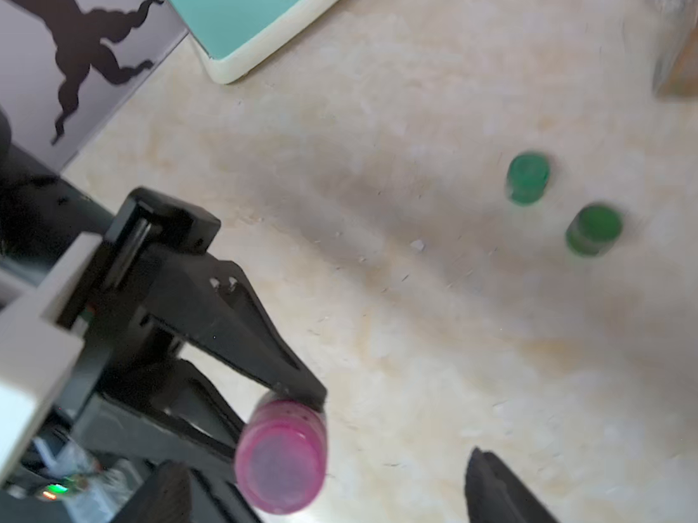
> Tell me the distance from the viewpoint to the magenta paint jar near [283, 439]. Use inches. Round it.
6 inches.
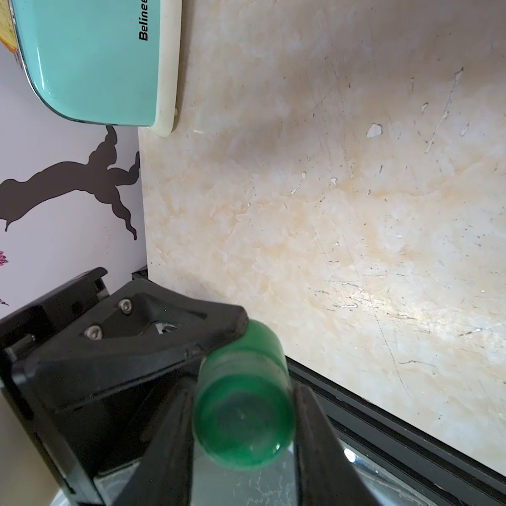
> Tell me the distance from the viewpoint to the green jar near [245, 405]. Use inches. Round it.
3 inches.
